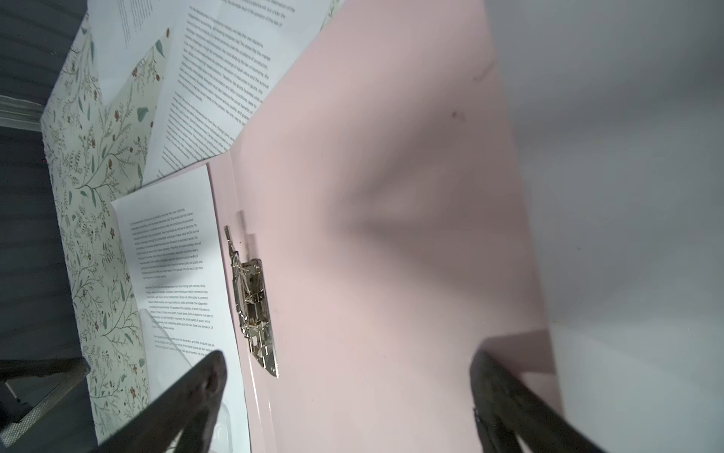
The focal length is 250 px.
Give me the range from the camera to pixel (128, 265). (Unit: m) 0.396 metres
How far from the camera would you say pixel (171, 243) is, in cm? 31.7 centimetres
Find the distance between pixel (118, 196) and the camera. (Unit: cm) 40.0 centimetres
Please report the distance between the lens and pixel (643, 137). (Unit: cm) 11.0 centimetres
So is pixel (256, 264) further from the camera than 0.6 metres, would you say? no
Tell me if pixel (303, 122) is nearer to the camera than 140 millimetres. no
